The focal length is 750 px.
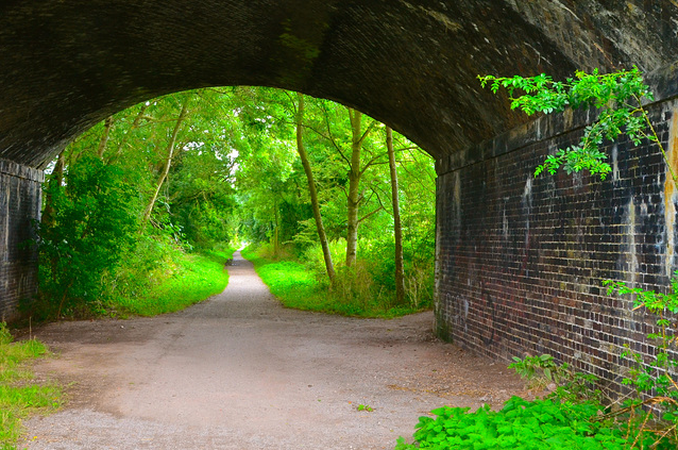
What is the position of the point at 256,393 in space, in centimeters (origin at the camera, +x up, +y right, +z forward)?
(-183, -90, 839)

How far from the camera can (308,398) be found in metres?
8.14

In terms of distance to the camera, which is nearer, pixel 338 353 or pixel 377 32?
pixel 377 32

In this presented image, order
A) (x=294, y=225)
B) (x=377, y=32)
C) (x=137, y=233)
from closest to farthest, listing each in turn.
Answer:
(x=377, y=32), (x=137, y=233), (x=294, y=225)

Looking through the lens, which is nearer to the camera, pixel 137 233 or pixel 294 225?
pixel 137 233

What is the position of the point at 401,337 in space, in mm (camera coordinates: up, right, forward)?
(-1983, 1100, 13465)

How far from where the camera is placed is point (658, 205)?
6034mm

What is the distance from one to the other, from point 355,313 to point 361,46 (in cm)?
888

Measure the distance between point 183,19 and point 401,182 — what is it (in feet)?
38.2

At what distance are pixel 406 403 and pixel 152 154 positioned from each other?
54.5ft

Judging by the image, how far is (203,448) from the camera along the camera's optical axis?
608cm

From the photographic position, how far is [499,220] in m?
9.81

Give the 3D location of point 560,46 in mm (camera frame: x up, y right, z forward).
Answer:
(1651, 2049, 6851)

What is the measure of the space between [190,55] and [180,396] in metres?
6.32

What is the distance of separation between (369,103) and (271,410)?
720 centimetres

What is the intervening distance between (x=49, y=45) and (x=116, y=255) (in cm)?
641

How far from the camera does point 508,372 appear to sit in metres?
9.22

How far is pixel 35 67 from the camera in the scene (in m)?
10.9

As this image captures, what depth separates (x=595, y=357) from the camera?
277 inches

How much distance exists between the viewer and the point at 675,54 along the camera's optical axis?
227 inches

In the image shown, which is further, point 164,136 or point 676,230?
point 164,136

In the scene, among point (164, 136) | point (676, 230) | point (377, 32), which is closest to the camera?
point (676, 230)

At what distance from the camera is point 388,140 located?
689 inches
